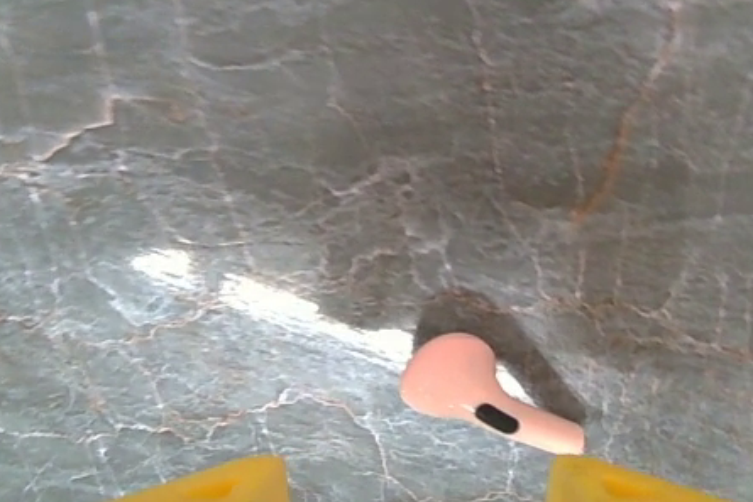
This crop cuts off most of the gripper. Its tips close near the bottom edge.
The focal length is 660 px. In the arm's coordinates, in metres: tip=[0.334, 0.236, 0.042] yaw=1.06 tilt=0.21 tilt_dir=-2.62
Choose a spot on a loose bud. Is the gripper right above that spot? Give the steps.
Loose bud: at (471, 398)
Spot straight below the gripper: (434, 418)
Error right in the image: about 0.006 m
Error up in the image: about 0.006 m
Image right, in the arm's axes = (cos(yaw), sin(yaw)) = (cos(1.06), sin(1.06)) = (0.489, 0.872)
Image up, in the arm's axes = (-sin(yaw), cos(yaw)) = (-0.872, 0.489)
Move = error right * image right + error up * image up = 0.006 * (0.489, 0.872) + 0.006 * (-0.872, 0.489) = (-0.002, 0.008) m
Target = tip + move = (0.334, 0.236) + (-0.002, 0.008) = (0.332, 0.244) m
Distance to move = sqrt((-0.002)^2 + 0.008^2) = 0.008 m
Lined up (within 0.02 m)? 0.008 < 0.02, so yes
